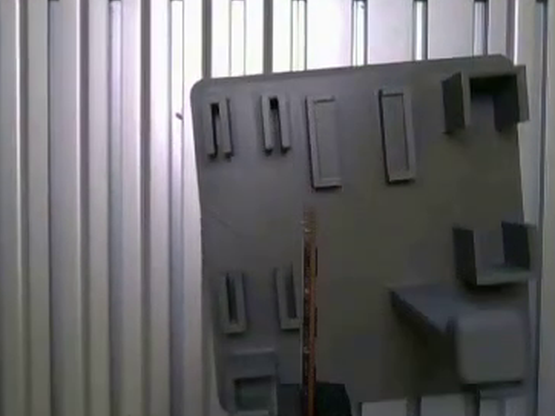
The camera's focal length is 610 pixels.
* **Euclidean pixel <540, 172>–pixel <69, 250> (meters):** 0.31
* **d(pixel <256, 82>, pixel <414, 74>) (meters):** 0.10
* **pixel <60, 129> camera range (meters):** 0.39
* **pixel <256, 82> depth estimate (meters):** 0.39
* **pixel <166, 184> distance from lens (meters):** 0.39
